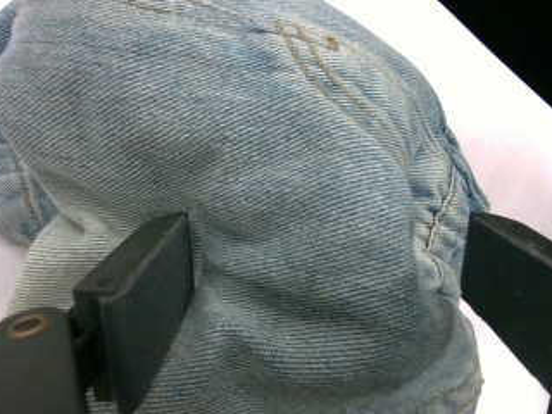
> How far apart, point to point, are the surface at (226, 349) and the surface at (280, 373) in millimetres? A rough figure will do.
13 millimeters
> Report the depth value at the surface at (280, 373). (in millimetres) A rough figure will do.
83 millimeters
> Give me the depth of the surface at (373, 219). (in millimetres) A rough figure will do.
78 millimeters
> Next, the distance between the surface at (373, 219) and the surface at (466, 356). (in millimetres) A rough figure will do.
43 millimeters
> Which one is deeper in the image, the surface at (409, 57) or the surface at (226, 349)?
the surface at (409, 57)
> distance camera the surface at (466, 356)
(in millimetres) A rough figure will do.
87 millimeters
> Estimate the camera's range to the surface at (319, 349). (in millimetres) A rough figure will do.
81 millimeters
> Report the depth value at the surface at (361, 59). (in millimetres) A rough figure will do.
94 millimeters
